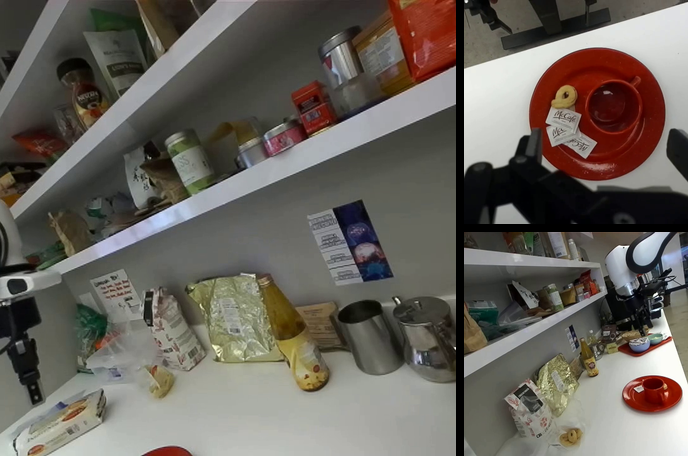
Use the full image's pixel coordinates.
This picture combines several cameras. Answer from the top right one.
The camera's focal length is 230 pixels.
### So how far away from us is the red cup at pixel <613, 106> in this picture? Measure in centimetres.
46.0 cm

### Estimate the distance between the camera and the round red plate at pixel <542, 102>. Measure in centimetres.
45.5 cm

### Let me know the depth of the spot at <647, 46>. Measure in centimetres.
45.7 cm

### Looking at this photo, what's the depth of the spot at <486, 184>? Measure in centimetres.
9.2 cm

### Report the point-to-point distance between the spot at <526, 141> and the round red plate at pixel <542, 102>. Measure in centimetres.
32.3 cm

### Estimate the distance between the camera and the spot at <625, 72>. Measure in centimetres.
44.5 cm

### what depth is the spot at <632, 47> at
Measure in centimetres.
45.6 cm

